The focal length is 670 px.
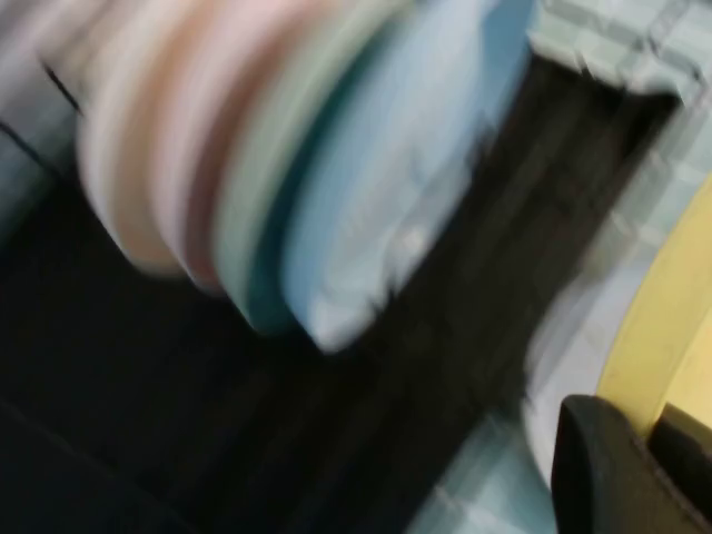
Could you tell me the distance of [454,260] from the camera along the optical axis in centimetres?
39.2

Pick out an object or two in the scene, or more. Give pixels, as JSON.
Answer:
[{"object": "light-blue plate", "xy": [391, 189]}]

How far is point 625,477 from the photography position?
0.283 ft

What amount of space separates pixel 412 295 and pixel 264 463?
122 mm

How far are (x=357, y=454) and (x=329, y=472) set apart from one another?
0.057 feet

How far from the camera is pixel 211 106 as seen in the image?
8.96 inches

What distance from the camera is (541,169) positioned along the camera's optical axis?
0.409 meters

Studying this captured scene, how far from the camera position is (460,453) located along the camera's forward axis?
0.366 meters

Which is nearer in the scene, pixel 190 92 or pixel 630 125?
pixel 190 92

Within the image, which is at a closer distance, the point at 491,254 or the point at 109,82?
the point at 109,82

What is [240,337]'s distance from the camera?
38.5cm

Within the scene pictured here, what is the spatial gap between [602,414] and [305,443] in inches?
10.93

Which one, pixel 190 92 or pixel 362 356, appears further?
pixel 362 356

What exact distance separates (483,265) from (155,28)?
0.227 metres

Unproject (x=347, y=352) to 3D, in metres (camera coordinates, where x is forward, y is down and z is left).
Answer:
(0.379, 0.044, 0.006)

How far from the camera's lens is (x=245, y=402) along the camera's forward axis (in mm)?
374

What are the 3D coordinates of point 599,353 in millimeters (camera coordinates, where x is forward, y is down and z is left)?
(375, 44, -133)

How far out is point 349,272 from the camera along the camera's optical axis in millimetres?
267
